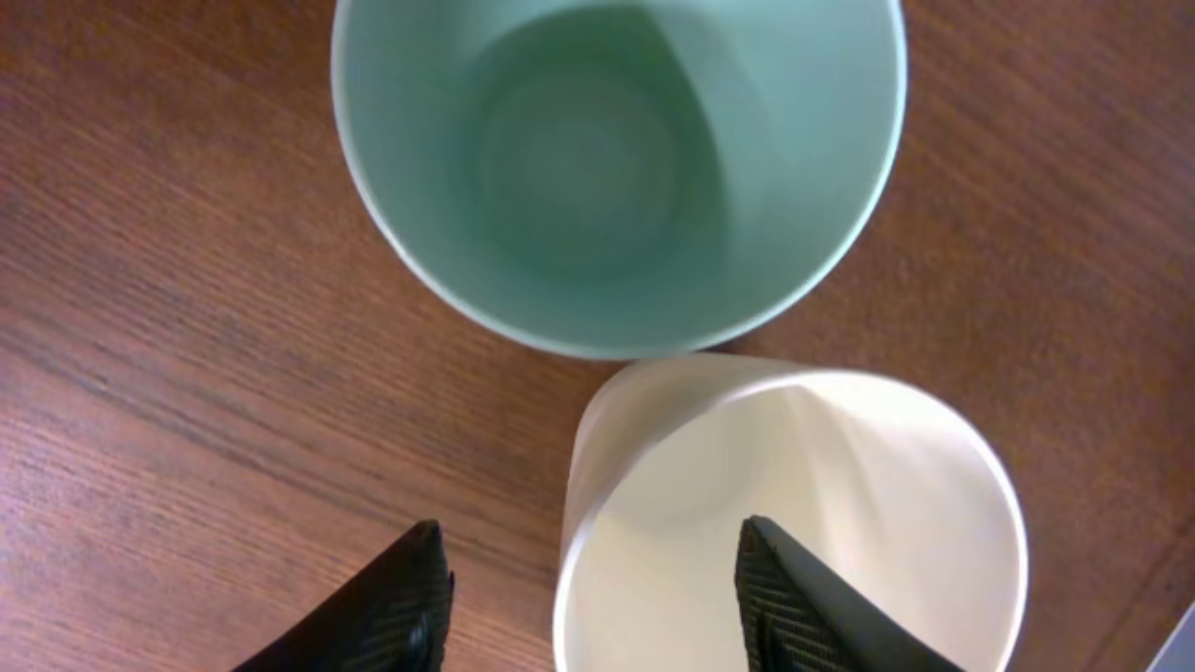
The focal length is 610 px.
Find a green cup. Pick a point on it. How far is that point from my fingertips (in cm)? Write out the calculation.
Where the fingertips would meet: at (593, 551), depth ≈ 9.5 cm
Green cup: at (620, 155), depth ≈ 16.4 cm
Forward = object depth - fingertip depth = 16.4 - 9.5 = 6.9 cm
Right of the fingertips ≈ 0.7 cm
Down from the fingertips ≈ -8.3 cm
Total distance = √(forward² + right² + down²) = √(6.9² + 0.7² + (-8.3)²) = 10.8 cm
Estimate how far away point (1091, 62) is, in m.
0.177
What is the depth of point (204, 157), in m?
0.154
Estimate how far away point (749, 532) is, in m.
0.089
